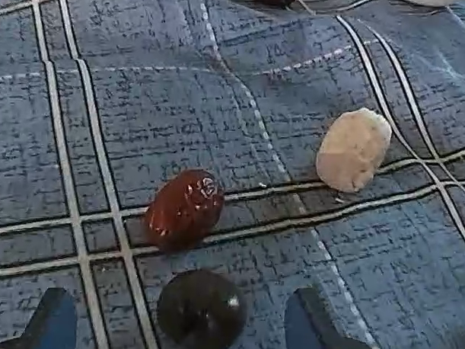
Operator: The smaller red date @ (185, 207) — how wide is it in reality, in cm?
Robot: I'd put it at 2.1 centimetres.
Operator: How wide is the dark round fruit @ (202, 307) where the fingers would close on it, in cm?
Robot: 2.5 centimetres, roughly.
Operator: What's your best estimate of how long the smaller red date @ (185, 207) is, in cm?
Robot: Roughly 3.0 centimetres.
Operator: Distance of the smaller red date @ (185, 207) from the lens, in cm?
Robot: I'd say 15.0 centimetres.
